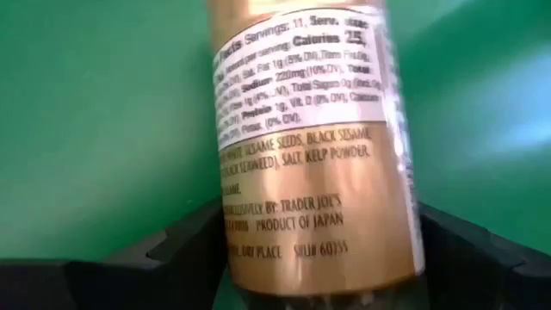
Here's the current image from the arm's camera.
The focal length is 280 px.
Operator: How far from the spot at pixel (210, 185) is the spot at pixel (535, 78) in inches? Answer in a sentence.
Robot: The straight-line distance between the spot at pixel (535, 78) and the spot at pixel (210, 185) is 7.8 in.
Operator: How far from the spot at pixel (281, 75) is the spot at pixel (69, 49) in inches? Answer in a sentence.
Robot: The straight-line distance between the spot at pixel (69, 49) and the spot at pixel (281, 75) is 2.8 in.
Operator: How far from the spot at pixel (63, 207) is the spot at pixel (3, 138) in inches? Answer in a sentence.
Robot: The straight-line distance between the spot at pixel (3, 138) and the spot at pixel (63, 207) is 1.0 in.
